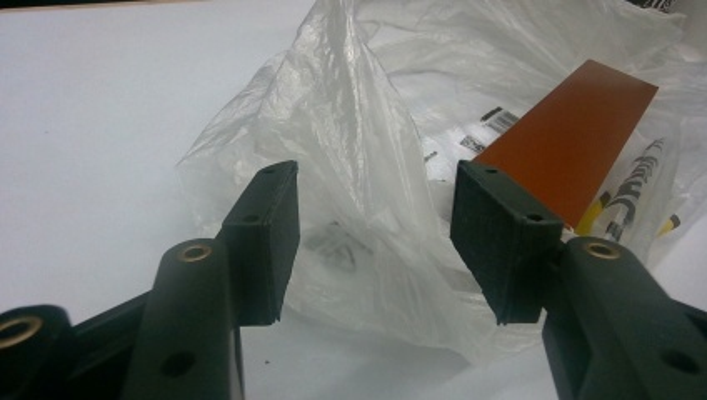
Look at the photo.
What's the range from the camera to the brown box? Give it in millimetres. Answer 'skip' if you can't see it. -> 178 mm
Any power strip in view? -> No
